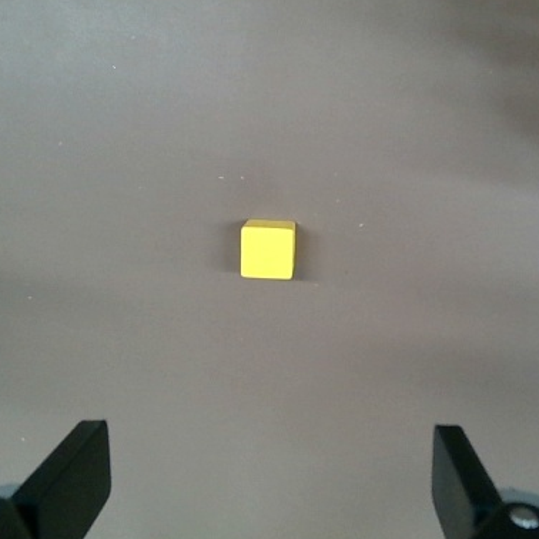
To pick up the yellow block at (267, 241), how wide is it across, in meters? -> Looks like 0.050 m.
